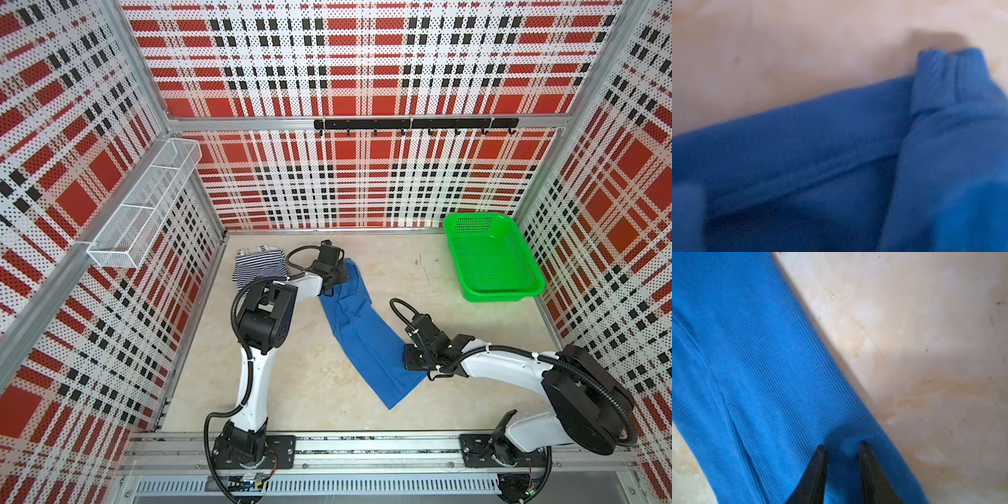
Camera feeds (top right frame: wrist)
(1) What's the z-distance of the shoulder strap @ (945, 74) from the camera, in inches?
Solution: 4.6
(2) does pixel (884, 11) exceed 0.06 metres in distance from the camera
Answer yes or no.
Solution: Yes
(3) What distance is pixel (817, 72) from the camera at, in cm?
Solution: 11.7
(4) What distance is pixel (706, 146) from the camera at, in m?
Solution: 0.106
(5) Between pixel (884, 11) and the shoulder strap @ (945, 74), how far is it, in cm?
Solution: 3.2
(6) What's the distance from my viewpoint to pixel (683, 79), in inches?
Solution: 4.3
